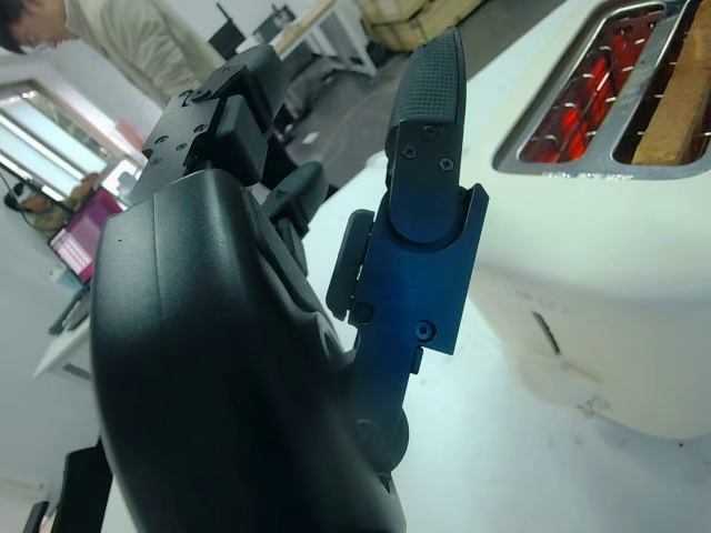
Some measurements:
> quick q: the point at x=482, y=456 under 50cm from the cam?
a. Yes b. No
a. Yes
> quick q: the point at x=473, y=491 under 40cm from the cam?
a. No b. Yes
b. Yes
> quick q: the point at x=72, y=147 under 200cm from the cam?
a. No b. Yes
a. No
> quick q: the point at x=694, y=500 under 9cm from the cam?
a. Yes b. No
b. No
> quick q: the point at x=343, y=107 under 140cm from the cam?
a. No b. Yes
a. No
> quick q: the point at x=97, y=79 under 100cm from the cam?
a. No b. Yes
a. No
